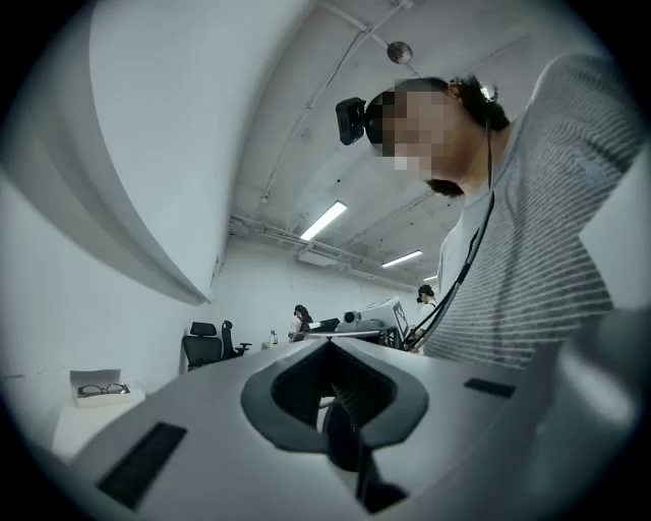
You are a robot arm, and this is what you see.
is the spot at pixel x=270, y=128 more distant from the lens than the spot at pixel x=219, y=276
Answer yes or no.
No
How far does the camera sit from the spot at pixel x=256, y=219?
Approximately 3.10 m.
Estimate the distance from the camera to the spot at pixel x=285, y=315.
About 3.67 m from the camera.
Find the real distance, not the image one, between the spot at pixel x=219, y=276 and the spot at pixel x=270, y=128.
About 3.23 m, straight-line.
